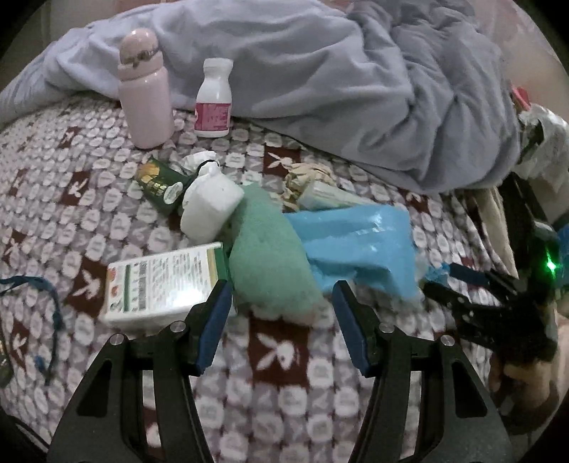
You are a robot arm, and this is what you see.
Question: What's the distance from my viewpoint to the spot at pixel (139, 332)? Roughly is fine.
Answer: 14 centimetres

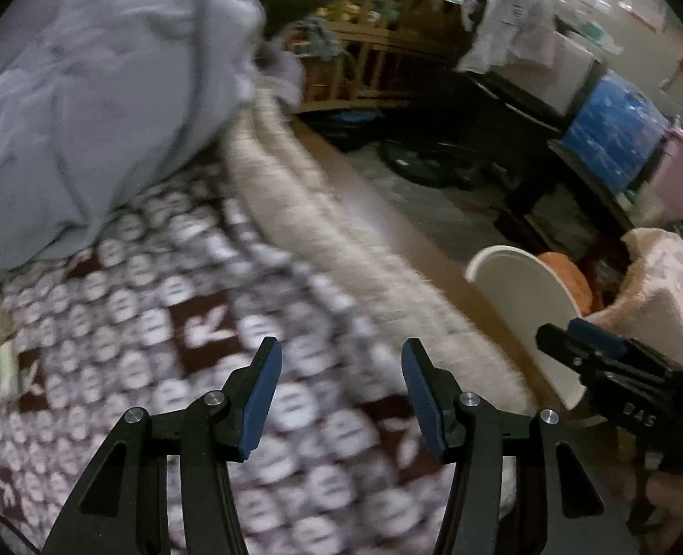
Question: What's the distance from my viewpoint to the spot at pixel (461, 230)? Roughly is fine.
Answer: 97 centimetres

